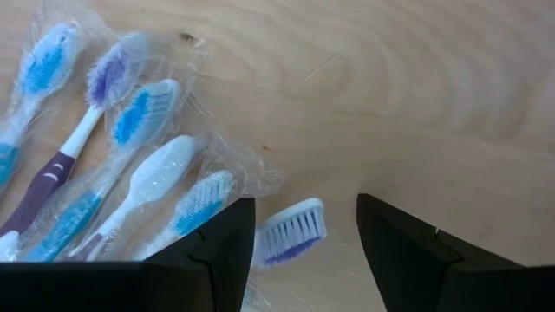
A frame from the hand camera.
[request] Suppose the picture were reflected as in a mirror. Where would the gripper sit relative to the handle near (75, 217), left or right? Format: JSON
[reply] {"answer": "left"}
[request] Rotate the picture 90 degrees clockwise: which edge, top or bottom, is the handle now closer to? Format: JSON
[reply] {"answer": "top"}
